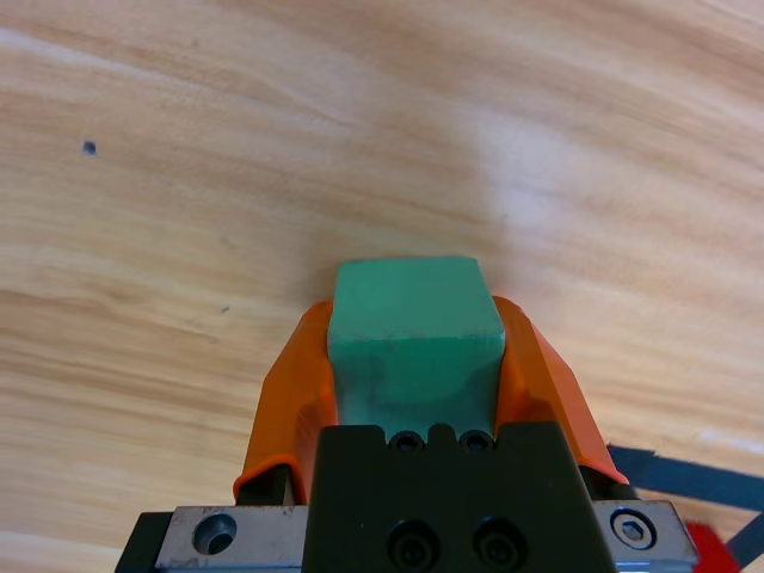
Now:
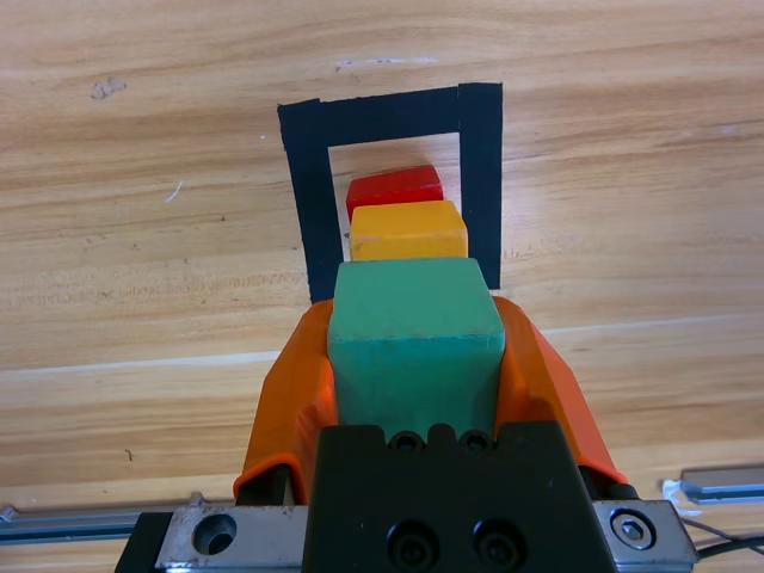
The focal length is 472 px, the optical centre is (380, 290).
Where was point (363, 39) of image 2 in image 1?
[739, 424]
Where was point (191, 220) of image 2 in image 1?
hidden
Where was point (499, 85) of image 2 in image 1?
out of view
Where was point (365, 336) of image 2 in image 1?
moved
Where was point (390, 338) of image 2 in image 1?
moved
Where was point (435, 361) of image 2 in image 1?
moved
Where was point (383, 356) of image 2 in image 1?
moved
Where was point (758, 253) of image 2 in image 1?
out of view
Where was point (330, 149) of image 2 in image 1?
hidden
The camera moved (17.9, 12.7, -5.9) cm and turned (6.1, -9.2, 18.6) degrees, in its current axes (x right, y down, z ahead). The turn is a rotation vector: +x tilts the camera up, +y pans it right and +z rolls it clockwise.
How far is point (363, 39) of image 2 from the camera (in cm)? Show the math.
In image 1: (739, 424)
Lens distortion: small
Without the rotation = (739, 424) rotated by (-6.1, 9.2, -18.6) degrees = (928, 345)
Disparity in x = 928 − 363 = 565 px
Pixels from centre = 928 − 380 = 548 px
Depth = (focal length × move right − pixels from centre × move ahead) ÷ disparity = (472 × 17.9 − 548 × (-5.9)) ÷ 565 = (8448.8 − (-3233.2)) ÷ 565 = 11682 ÷ 565 = 20.7 cm
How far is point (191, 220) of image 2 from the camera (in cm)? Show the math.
In image 1: hidden, so can't triangulate
Depth ≈ 23.9 cm
